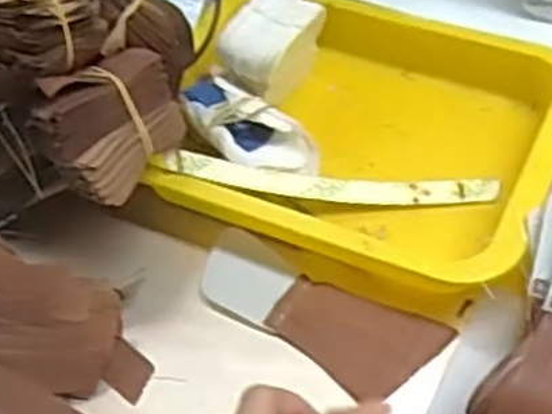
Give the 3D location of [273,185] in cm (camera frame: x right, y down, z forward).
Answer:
(-0.2, -1.3, 55.5)

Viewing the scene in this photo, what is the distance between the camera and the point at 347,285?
527mm

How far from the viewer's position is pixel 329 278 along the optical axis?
0.53m

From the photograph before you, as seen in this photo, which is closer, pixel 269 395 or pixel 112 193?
pixel 269 395

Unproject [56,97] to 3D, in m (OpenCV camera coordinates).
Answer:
(-0.115, -0.057, 0.481)

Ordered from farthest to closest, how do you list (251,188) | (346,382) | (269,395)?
1. (251,188)
2. (346,382)
3. (269,395)

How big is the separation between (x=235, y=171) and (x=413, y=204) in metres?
0.11

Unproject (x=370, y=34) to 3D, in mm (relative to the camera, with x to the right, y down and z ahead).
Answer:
(64, -117, 629)

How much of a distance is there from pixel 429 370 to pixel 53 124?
0.24m

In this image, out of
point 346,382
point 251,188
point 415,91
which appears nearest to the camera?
point 346,382

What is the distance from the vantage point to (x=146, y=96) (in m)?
0.52

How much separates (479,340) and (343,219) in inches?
4.43

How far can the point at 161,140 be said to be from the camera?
538mm

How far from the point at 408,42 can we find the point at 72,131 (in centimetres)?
25.2

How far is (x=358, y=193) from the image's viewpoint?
561 mm

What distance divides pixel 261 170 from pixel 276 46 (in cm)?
8.2

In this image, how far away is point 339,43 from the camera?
2.087 feet

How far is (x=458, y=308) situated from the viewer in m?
0.52

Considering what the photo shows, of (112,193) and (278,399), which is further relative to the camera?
(112,193)

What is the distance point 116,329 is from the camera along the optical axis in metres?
0.50

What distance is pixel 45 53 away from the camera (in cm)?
50.1

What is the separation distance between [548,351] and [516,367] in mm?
18

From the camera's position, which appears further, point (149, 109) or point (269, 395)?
point (149, 109)
